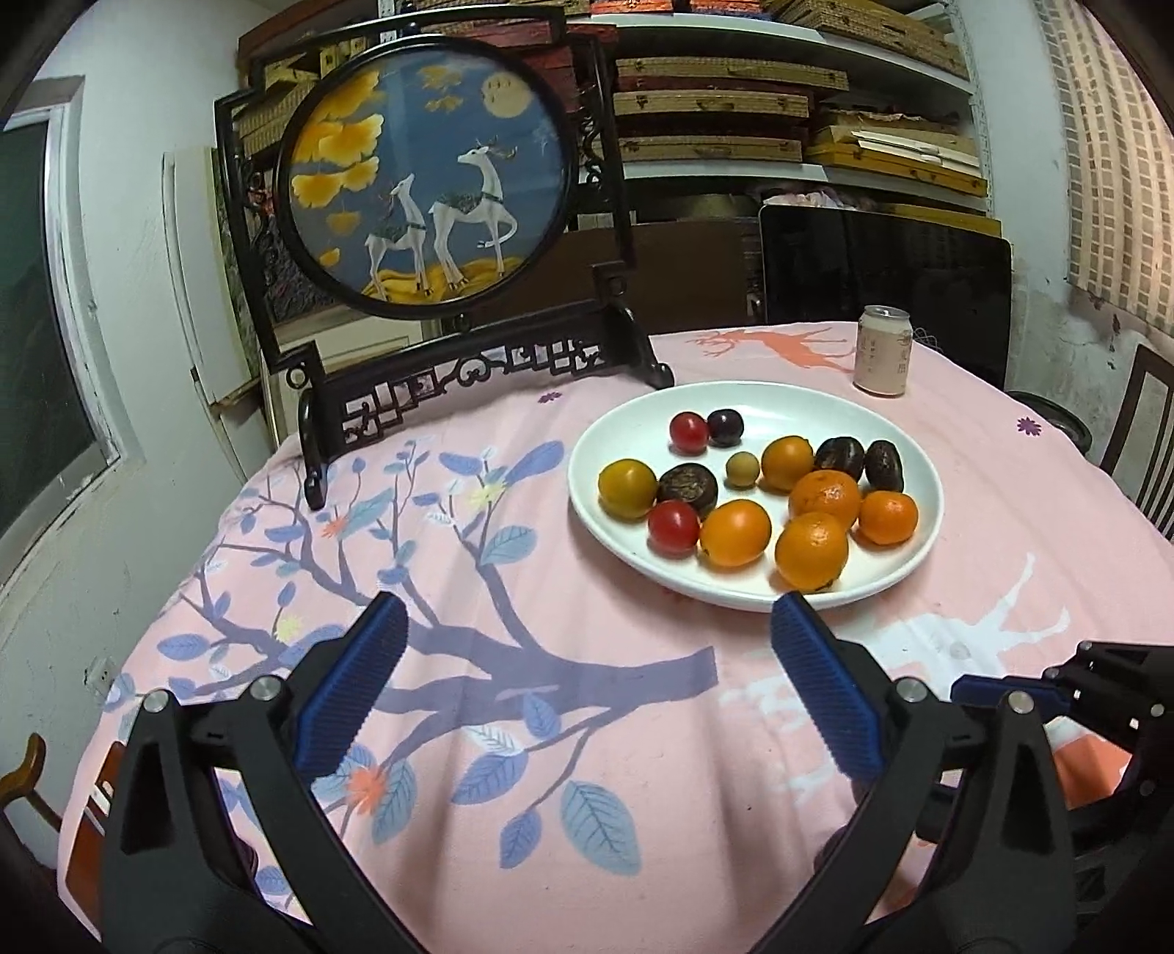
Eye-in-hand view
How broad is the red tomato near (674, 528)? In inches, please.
Approx. 1.1in
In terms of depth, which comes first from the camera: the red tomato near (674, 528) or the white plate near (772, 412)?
The red tomato
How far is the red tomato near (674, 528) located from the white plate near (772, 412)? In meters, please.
Approx. 0.190m
